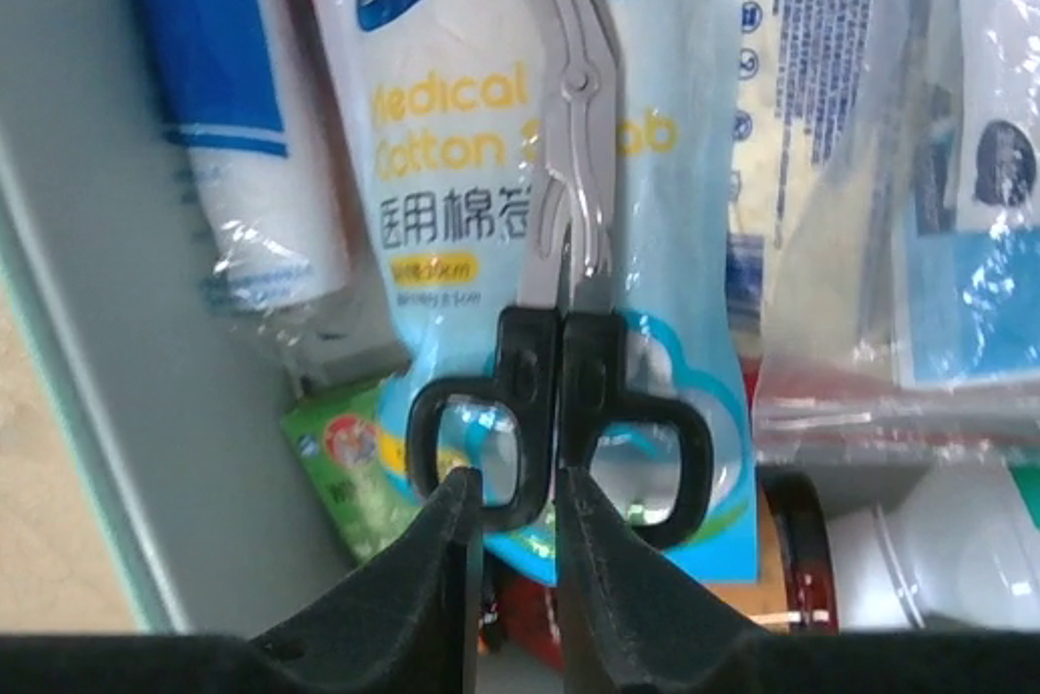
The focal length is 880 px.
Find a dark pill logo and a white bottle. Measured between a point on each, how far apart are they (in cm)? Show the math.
Dark pill logo: at (1004, 147), depth ≈ 14.1 cm
White bottle: at (1028, 548), depth ≈ 17.5 cm
Gap across the image ≈ 7.5 cm
Depth gap = 17.5 − 14.1 = 3.4 cm
Distance = √(gap across the image² + depth gap²) = √(7.5² + 3.4²) = 8.2 cm
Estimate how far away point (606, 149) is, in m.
0.163
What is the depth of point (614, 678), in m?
0.061
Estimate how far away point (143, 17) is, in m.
0.181
